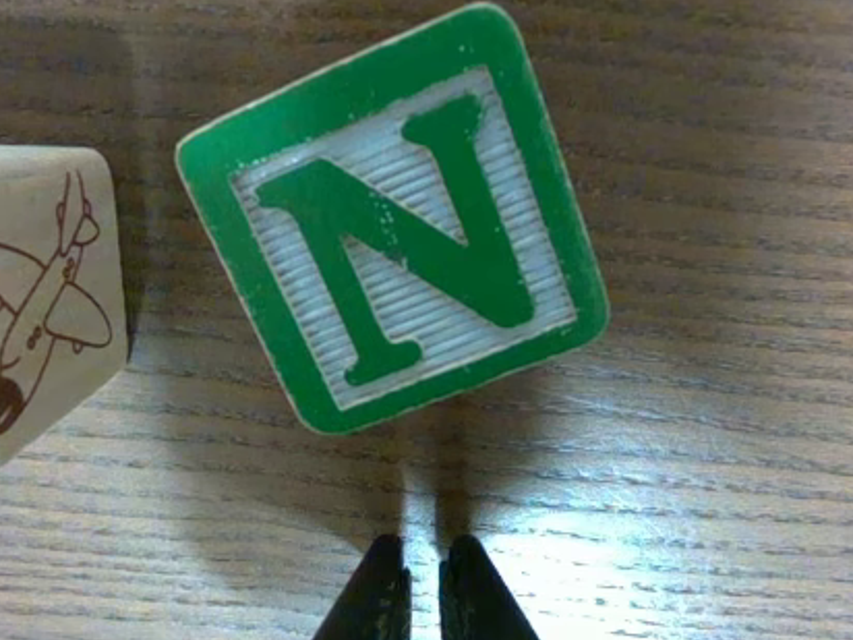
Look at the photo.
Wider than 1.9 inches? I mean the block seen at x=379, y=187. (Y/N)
N
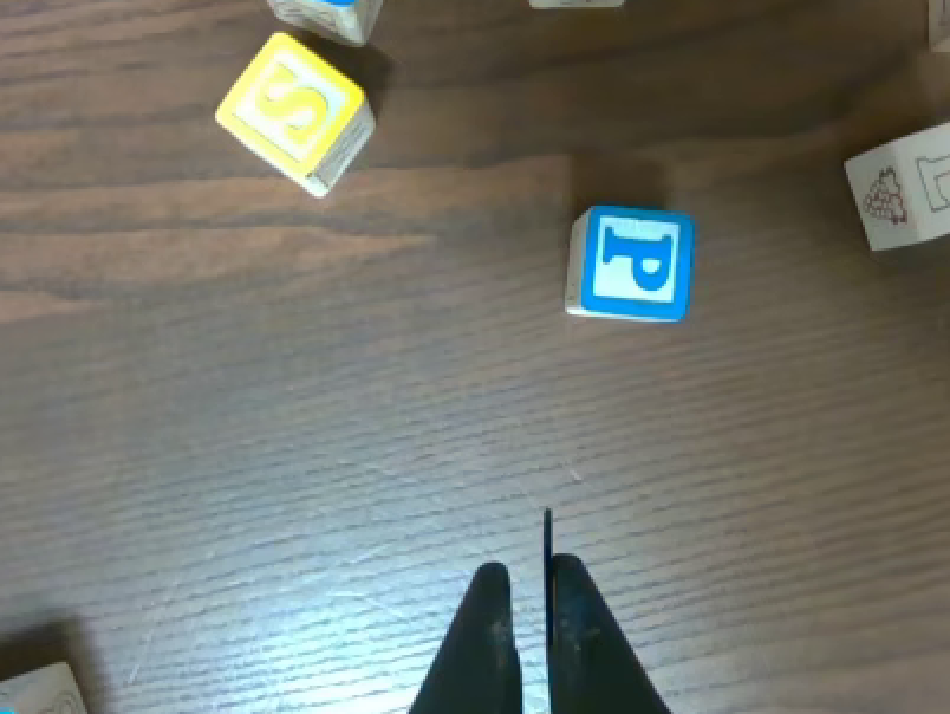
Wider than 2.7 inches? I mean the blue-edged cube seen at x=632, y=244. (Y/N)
N
